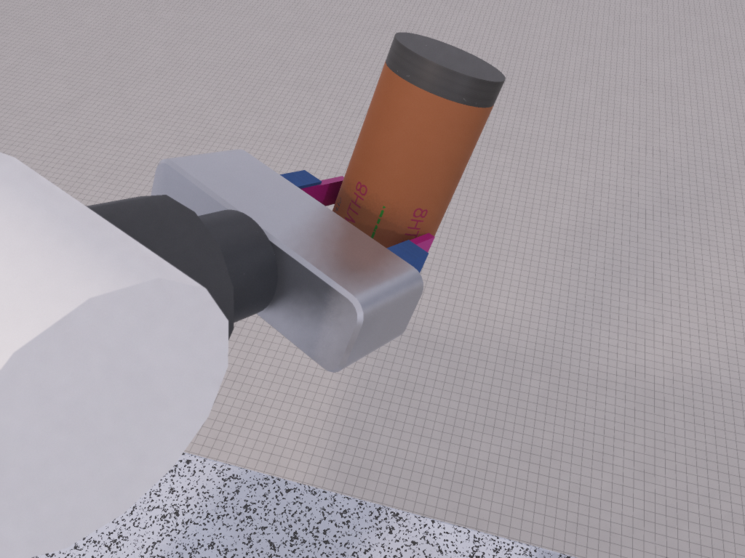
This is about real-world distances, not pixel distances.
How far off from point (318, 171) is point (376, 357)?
0.794 m

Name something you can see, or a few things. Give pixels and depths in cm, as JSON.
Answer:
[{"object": "bottle", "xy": [416, 138], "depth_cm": 36.6}]

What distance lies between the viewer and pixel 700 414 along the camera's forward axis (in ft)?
5.455

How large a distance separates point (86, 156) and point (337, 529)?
211.6 cm

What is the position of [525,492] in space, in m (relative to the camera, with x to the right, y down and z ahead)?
(0.347, 0.486, 1.524)

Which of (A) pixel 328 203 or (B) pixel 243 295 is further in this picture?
(A) pixel 328 203

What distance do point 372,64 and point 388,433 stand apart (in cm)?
169.2

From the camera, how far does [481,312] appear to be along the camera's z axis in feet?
6.165

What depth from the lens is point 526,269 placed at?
6.529 ft

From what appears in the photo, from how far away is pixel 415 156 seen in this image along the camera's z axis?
371mm

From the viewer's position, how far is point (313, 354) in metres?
0.316

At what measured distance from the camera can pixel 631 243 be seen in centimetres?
206.3

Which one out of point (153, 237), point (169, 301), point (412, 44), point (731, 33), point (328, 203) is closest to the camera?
point (169, 301)

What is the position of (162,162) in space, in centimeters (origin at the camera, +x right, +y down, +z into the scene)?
(-10.7, -6.0, 34.3)

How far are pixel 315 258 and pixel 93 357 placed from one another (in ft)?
0.430

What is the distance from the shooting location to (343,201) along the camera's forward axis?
0.407 meters

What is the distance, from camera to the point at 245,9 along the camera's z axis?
307.4cm

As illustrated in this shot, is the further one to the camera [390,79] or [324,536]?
[324,536]
